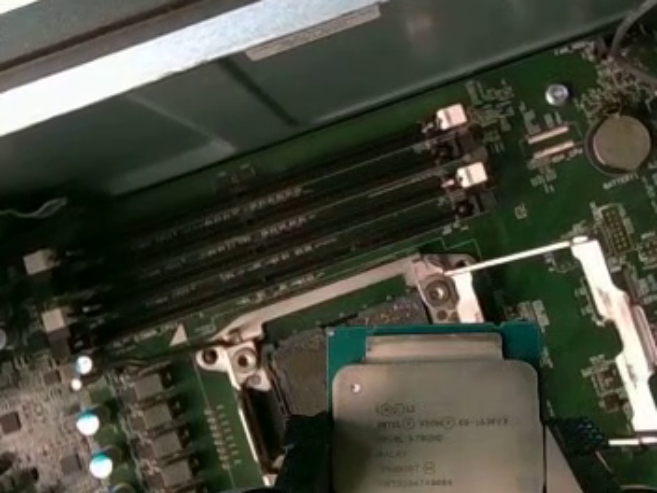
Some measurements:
Q: Grasp planning: width of the coin battery?
A: 2.2 cm
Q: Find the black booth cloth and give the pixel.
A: no black booth cloth in view
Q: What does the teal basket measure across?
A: not found
